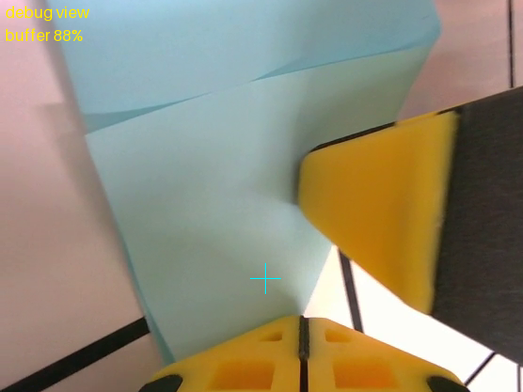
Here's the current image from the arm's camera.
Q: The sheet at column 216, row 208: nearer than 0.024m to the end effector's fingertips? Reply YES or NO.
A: NO
